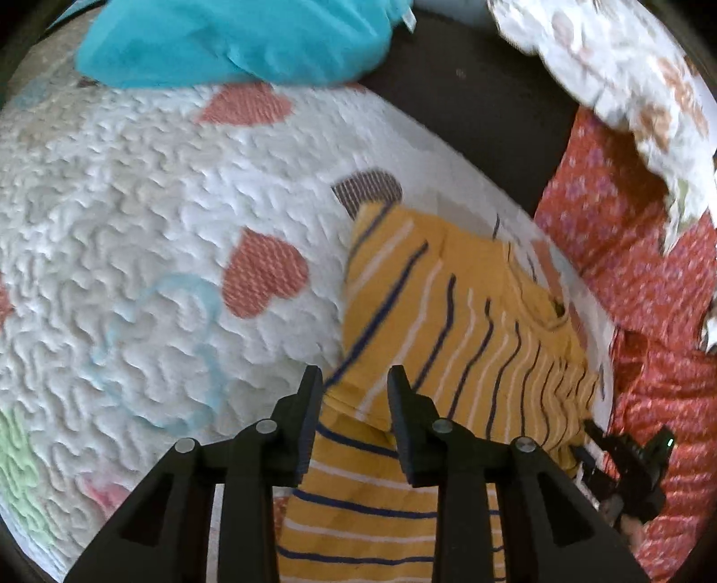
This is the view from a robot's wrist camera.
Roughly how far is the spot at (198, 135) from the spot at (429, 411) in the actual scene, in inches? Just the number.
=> 10.1
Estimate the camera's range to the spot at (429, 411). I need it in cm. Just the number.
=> 8.7
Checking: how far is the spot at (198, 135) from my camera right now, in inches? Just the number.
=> 6.9
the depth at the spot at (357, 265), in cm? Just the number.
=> 18.9
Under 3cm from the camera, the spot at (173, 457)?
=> no
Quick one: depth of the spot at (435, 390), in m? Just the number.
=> 0.171
